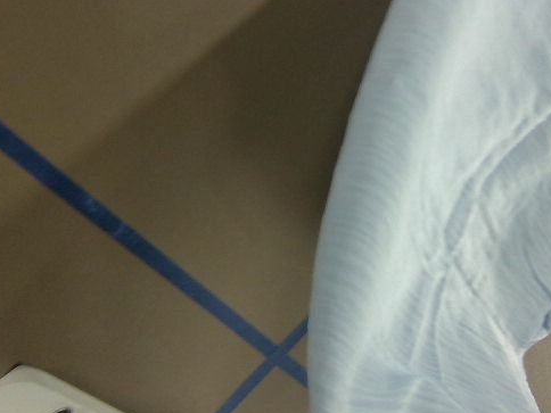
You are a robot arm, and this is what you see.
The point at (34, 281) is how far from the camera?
24.8 centimeters
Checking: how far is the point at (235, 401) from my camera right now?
32.4 centimeters
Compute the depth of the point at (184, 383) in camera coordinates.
30.4 centimeters
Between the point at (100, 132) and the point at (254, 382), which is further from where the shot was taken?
the point at (254, 382)
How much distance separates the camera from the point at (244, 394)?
32.5 centimeters
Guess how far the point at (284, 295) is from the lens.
30.8 centimeters
